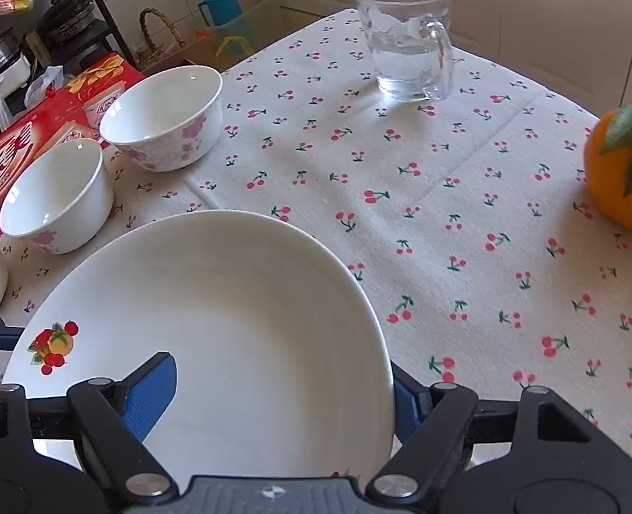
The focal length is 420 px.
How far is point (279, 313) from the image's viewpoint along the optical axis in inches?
5.95

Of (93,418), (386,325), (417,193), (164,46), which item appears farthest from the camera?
(164,46)

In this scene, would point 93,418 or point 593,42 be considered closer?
point 93,418

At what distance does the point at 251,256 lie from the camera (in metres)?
0.156

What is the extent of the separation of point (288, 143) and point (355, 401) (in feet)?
0.830

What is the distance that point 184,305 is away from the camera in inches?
6.57

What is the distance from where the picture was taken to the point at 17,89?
986 mm

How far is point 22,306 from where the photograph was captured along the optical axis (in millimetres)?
289

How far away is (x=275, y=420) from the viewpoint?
13.9 cm

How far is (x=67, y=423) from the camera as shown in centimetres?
7.8

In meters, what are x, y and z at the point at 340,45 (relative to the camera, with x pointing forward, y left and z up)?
(0.415, -0.031, 0.228)

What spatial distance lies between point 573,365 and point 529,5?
0.990 metres

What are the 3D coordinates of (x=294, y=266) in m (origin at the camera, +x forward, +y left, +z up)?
(0.147, 0.007, -0.003)

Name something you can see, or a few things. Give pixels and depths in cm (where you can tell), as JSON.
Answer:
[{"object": "table", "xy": [456, 194], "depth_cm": 27.6}, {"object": "glass mug", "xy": [406, 39]}]

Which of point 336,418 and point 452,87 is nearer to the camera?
point 336,418

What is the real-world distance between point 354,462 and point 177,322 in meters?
0.093

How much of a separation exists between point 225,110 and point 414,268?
245 millimetres

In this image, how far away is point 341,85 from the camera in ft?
1.219
